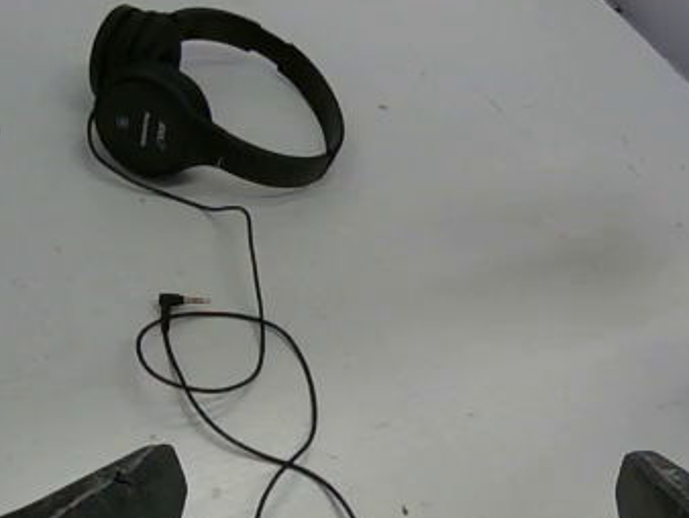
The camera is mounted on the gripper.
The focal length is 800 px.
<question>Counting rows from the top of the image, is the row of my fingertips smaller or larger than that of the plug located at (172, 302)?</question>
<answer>The row number is larger for the fingertips.</answer>
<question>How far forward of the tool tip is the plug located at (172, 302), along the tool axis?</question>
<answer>24.1cm.</answer>
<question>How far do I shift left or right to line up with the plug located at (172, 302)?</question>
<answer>14.2cm to the left or so.</answer>
